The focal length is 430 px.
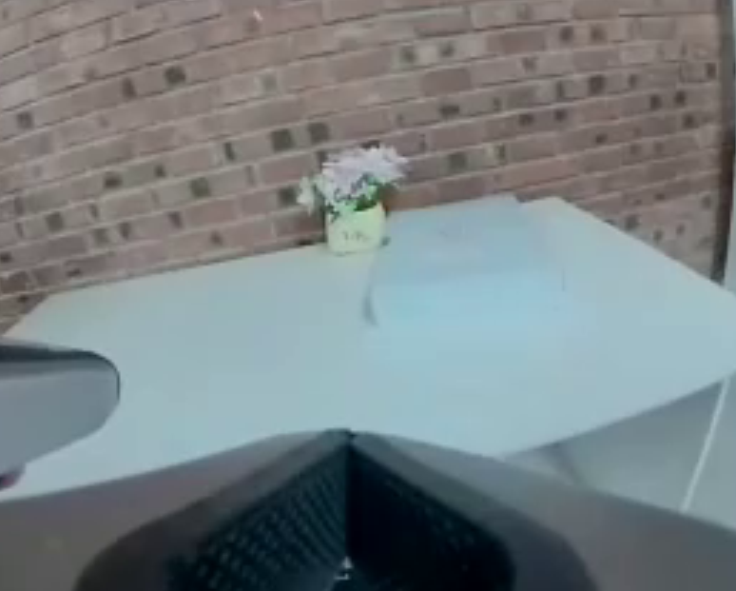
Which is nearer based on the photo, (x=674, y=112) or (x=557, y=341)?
(x=557, y=341)

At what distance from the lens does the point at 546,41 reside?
30.60 inches

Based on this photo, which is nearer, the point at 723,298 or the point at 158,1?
the point at 723,298

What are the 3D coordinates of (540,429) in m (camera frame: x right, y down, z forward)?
(0.157, 0.126, 0.383)

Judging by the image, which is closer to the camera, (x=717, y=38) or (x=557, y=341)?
(x=557, y=341)

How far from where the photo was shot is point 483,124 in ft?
2.771

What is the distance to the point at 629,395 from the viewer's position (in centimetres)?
39.0

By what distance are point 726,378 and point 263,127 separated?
2.728 ft

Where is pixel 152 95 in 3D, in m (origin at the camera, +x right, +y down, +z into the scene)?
(-0.433, -0.389, 0.740)

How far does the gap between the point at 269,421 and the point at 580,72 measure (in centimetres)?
91.6

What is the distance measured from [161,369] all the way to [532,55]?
906 millimetres

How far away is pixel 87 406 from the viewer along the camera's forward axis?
14.1cm

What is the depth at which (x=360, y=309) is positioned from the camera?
0.630 metres

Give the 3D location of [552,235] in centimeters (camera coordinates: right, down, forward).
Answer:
(32.8, -10.1, 73.1)

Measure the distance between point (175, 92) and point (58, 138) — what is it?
0.287 m

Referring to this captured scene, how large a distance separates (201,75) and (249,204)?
0.281 metres

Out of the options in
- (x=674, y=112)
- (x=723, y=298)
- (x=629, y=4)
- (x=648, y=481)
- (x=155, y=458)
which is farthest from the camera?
(x=674, y=112)

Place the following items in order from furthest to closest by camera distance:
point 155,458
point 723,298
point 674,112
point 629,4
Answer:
1. point 674,112
2. point 629,4
3. point 723,298
4. point 155,458

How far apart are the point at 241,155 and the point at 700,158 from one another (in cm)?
114.9

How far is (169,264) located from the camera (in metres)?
0.904

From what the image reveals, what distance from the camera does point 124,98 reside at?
73.4 cm

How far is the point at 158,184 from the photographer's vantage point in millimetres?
822

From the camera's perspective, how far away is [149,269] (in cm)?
90.4
